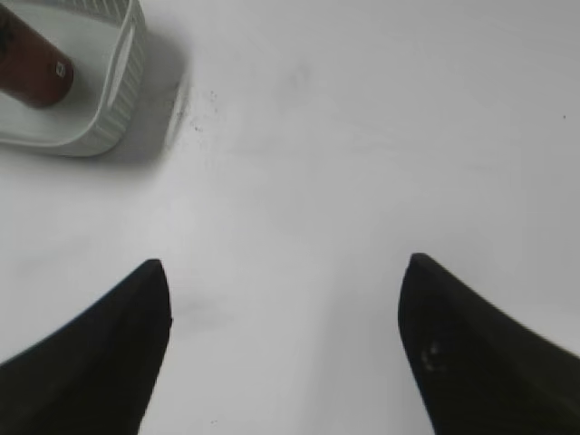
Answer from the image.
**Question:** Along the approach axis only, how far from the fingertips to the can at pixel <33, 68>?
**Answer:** 25.3 centimetres

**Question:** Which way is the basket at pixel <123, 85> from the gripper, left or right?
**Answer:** Left

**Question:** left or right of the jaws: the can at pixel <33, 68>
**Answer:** Left

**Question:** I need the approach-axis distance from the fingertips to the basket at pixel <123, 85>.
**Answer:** 24.6 centimetres

